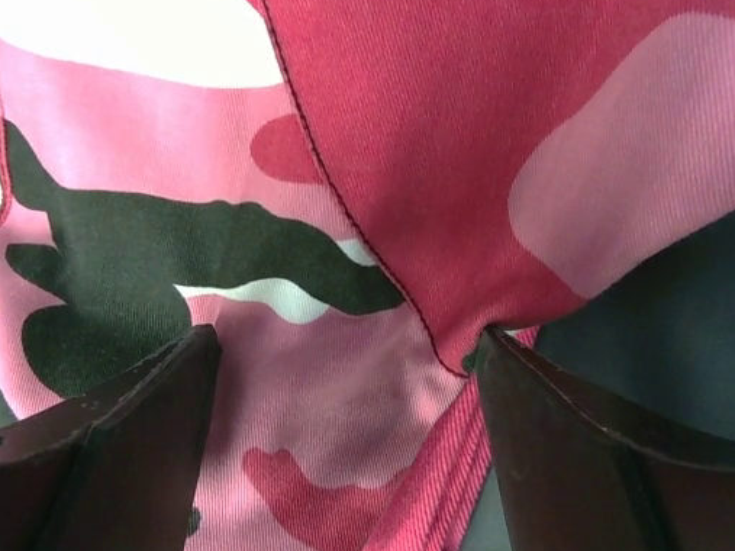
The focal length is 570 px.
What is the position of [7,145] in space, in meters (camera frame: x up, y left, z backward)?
(0.034, 0.094, -0.145)

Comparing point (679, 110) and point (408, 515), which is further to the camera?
point (408, 515)

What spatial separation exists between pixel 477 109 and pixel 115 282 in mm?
101

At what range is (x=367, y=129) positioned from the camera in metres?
0.120

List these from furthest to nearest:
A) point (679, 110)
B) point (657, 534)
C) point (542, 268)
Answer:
point (542, 268) → point (679, 110) → point (657, 534)

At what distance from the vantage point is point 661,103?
107 millimetres

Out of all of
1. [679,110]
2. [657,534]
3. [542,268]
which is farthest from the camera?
[542,268]

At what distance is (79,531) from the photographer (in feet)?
0.239

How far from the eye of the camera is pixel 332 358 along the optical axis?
0.142m

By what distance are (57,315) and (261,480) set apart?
0.239 feet

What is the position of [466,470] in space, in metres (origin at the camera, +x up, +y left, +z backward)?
(-0.049, -0.025, -0.145)

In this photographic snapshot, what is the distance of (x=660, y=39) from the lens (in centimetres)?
10.3

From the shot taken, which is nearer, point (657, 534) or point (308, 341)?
point (657, 534)

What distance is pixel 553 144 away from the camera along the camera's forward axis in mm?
119

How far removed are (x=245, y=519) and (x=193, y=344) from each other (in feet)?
0.178

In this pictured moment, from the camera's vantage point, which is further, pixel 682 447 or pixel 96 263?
pixel 96 263

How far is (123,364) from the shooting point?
0.500 ft

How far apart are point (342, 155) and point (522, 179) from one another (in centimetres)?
4.0

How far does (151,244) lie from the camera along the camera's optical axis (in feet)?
0.466

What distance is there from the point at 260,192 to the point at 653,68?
0.085 m

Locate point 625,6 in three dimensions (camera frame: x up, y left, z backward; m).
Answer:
(0.050, -0.048, -0.104)

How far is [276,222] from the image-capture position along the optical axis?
0.134m

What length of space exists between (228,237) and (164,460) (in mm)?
55
